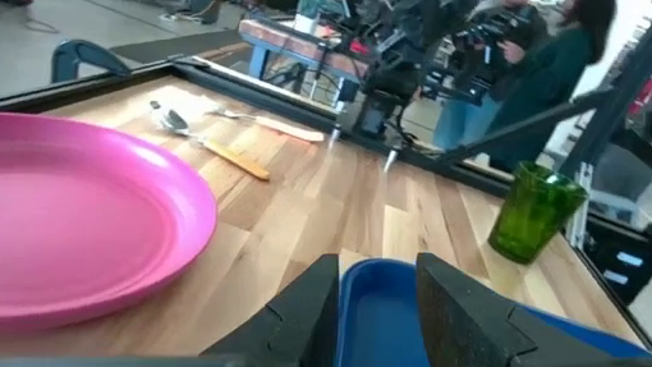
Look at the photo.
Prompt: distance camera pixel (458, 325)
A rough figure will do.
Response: It's 0.08 metres away.

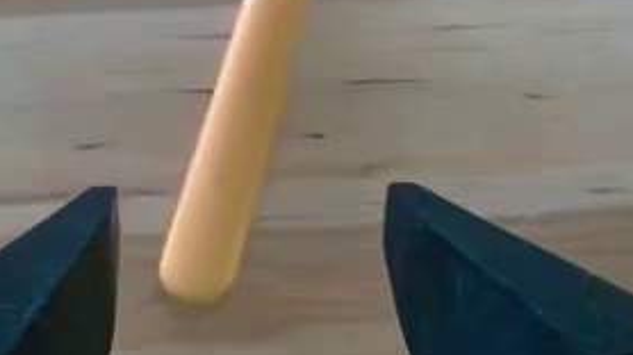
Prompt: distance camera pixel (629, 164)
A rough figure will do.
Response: It's 0.21 metres away.

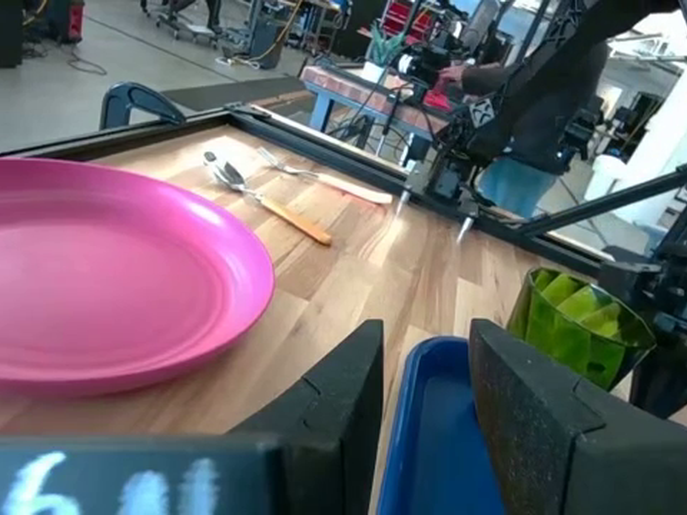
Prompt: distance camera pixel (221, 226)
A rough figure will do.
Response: It's 0.41 metres away.

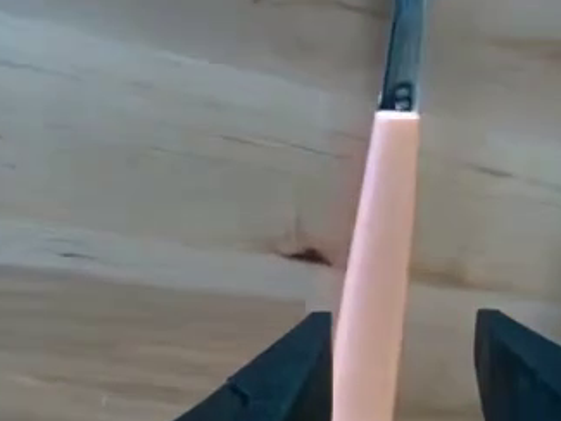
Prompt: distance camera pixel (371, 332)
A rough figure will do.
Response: It's 0.15 metres away.

